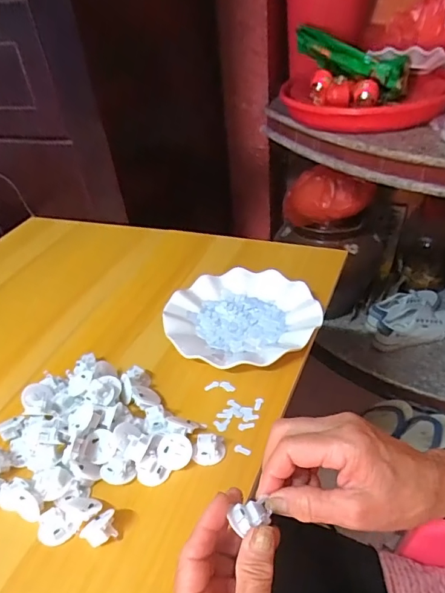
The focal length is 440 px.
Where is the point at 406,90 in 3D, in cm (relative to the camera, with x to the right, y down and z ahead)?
(36.7, -38.6, 99.9)

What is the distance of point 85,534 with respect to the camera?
331 millimetres

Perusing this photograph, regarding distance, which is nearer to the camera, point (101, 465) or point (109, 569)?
point (109, 569)

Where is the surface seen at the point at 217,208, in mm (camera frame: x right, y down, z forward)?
(-15, -236, 1429)

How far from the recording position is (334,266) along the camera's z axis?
0.71 metres

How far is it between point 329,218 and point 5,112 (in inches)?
28.32

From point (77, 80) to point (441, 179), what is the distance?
0.60m

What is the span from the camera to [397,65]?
979 millimetres

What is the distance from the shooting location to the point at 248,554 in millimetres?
249

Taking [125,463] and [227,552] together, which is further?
[125,463]

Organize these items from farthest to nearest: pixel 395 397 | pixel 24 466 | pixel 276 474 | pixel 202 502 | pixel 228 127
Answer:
pixel 228 127, pixel 395 397, pixel 24 466, pixel 202 502, pixel 276 474

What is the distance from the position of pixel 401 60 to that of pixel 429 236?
50.8 cm

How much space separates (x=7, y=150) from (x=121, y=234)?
259 mm

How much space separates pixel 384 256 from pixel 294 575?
1041 millimetres

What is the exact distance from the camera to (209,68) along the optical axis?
119.6 centimetres

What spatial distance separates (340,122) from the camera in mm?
958

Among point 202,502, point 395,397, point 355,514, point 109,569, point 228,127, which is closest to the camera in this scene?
point 355,514

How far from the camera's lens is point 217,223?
1.46 metres

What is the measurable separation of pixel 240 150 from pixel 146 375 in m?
0.92

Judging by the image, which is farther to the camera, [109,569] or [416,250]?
[416,250]

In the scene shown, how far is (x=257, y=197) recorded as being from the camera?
137.5cm

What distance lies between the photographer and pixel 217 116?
125.2 cm

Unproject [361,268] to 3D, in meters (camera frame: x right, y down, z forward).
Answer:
(0.374, -0.058, 1.227)
